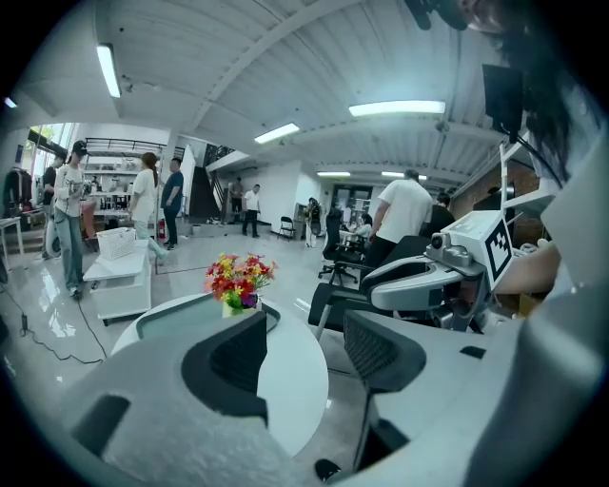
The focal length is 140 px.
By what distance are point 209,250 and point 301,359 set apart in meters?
2.917

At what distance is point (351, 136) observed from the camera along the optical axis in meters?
2.666

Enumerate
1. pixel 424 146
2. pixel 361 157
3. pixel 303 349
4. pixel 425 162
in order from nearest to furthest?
pixel 303 349
pixel 424 146
pixel 425 162
pixel 361 157

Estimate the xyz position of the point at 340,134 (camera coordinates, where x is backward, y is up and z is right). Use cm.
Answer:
(-252.5, 221.5, 72.6)

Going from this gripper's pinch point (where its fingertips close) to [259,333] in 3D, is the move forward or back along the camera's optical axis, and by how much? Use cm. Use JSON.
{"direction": "back", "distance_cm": 3.2}

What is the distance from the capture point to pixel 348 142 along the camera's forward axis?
292.3 cm

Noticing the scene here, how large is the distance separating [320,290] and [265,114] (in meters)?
3.269

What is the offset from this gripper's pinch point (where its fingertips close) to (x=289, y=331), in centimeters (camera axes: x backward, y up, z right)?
(-23.3, -18.6, -4.8)

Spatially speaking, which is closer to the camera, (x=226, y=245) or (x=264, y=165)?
(x=226, y=245)

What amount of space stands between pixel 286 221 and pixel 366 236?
256.0 cm

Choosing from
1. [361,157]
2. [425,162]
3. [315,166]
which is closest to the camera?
[425,162]

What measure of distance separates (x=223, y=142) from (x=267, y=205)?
2.574 meters

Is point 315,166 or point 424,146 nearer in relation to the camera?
point 424,146

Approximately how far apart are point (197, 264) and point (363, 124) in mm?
3686

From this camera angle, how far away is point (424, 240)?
0.703 m

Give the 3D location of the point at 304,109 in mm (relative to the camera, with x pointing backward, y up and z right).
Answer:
(-2049, 2377, -1)

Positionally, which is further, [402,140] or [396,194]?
[402,140]

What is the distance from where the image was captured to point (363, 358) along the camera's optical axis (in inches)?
2.64

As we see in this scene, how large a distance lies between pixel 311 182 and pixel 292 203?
109.6cm

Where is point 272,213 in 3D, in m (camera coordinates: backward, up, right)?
(-5.065, 1.012, -1.171)

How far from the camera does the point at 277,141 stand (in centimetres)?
327.4

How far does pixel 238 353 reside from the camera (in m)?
0.059

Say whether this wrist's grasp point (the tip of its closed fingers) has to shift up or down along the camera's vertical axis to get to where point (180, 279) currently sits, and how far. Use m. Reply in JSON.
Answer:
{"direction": "down", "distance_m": 0.410}

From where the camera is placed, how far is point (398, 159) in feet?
10.207

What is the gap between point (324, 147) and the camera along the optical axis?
3.447 metres

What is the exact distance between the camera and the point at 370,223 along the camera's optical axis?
114.83 inches

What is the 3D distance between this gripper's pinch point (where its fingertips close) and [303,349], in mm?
270
